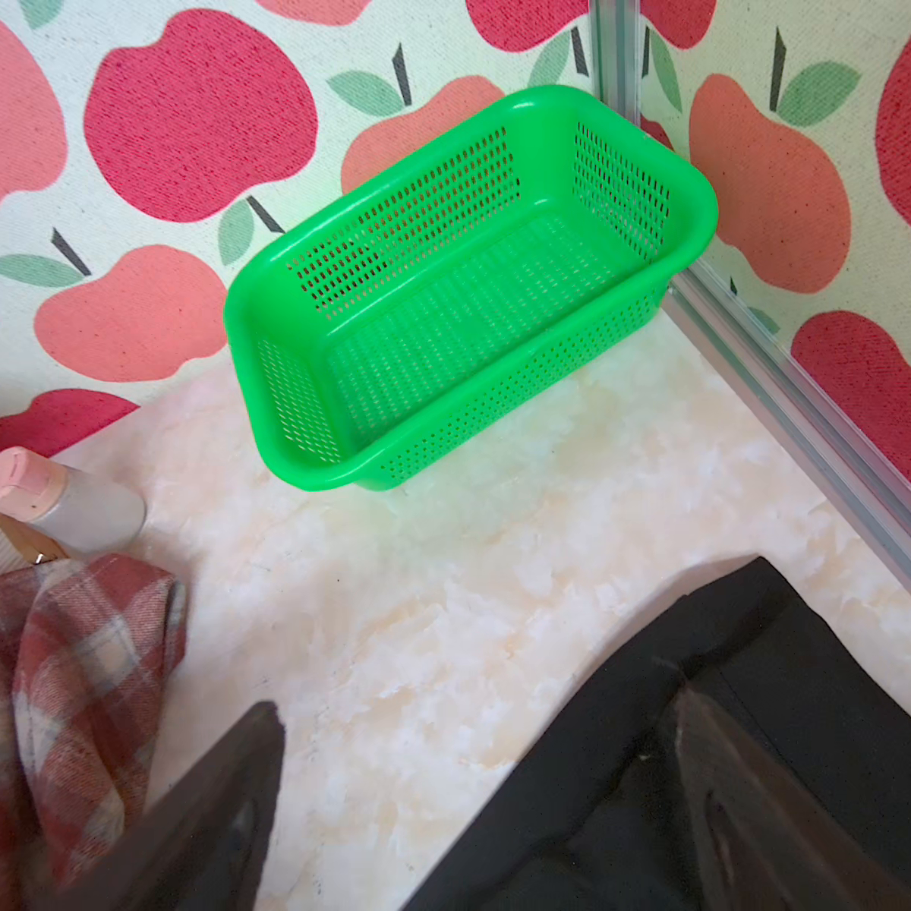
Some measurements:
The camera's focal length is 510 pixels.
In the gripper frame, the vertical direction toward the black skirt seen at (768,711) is down.
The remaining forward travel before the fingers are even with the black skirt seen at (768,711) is 122 millimeters.
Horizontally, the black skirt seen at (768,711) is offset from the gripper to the right.
